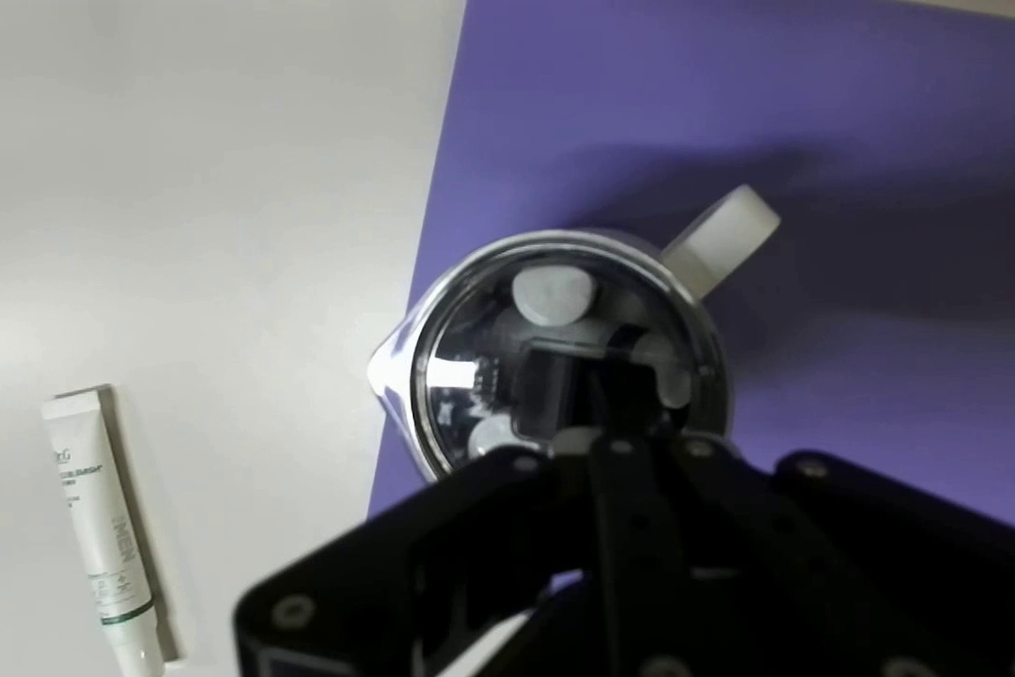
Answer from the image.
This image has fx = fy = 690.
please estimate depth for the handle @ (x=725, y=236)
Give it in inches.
6.9 inches

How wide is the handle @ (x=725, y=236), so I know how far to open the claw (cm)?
1.7 centimetres

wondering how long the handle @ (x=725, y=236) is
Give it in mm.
30 millimetres

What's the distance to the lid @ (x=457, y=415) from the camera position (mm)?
189 millimetres

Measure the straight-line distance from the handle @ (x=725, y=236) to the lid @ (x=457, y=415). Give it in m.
0.085 metres

